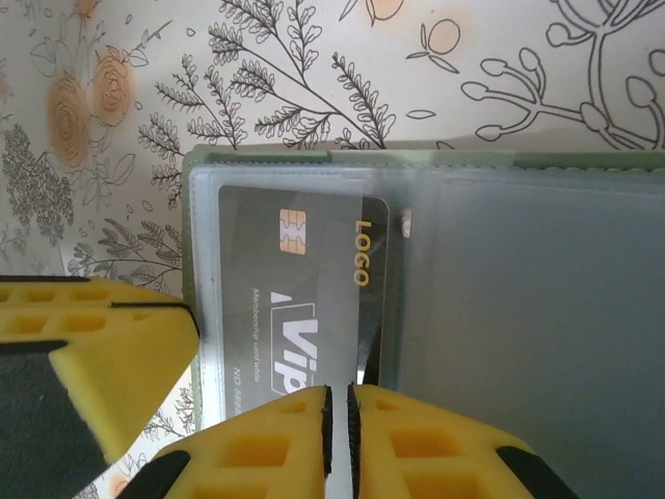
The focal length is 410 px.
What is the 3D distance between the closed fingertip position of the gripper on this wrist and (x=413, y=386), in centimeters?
1.7

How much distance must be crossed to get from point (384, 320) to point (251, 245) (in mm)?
44

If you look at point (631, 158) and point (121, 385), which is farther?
point (121, 385)

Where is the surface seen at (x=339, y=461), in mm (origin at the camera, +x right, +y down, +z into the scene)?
(1, 57, 108)

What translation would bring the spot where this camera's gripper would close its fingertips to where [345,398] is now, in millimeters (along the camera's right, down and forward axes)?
(1, 2, 10)

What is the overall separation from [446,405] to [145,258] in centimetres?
12.7

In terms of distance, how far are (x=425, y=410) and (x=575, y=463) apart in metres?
0.031

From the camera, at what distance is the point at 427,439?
7.1cm

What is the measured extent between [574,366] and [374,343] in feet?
0.136

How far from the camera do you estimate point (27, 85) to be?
0.652 feet

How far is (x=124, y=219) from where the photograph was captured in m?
0.166

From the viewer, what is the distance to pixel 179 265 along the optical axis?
149 millimetres

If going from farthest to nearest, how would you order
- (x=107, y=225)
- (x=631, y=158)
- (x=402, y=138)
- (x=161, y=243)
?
(x=107, y=225)
(x=161, y=243)
(x=402, y=138)
(x=631, y=158)

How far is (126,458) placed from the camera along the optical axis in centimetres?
19.9

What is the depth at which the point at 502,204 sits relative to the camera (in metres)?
0.077

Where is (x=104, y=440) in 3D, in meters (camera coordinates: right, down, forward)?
(-0.058, 0.048, 0.100)

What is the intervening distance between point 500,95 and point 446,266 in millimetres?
36

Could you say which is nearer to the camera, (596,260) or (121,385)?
(596,260)

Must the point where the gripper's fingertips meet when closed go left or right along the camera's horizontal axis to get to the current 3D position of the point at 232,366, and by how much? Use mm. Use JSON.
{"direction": "left", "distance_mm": 34}

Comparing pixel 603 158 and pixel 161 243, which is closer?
pixel 603 158

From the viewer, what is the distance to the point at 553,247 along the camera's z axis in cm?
7.3

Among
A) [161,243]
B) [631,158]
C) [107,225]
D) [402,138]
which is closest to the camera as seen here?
[631,158]

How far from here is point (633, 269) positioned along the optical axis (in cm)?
6.6

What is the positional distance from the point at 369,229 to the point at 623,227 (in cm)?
4.8

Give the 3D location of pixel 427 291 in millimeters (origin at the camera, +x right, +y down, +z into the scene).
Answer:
(20, 9, 88)

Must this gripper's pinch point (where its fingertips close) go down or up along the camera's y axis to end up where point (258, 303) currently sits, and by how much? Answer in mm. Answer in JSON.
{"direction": "up", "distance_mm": 20}

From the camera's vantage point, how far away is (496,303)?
80mm
